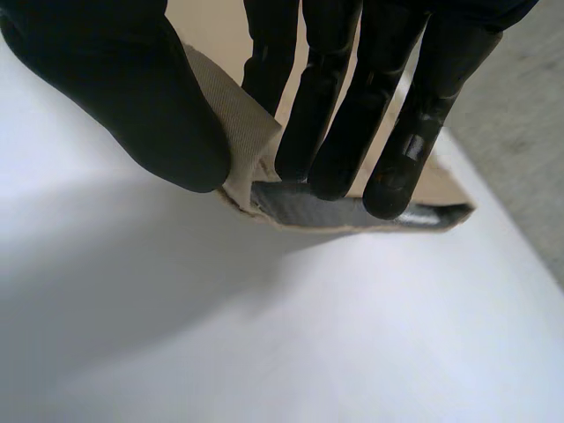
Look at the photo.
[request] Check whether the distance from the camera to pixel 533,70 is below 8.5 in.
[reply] No
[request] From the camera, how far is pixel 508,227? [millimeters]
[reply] It's about 553 mm away.
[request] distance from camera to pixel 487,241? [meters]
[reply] 0.489 m, roughly.
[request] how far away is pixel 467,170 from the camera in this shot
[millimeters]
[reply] 588 mm or so.
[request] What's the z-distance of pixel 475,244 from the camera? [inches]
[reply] 18.2 in, roughly.
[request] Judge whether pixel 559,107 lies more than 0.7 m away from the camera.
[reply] No
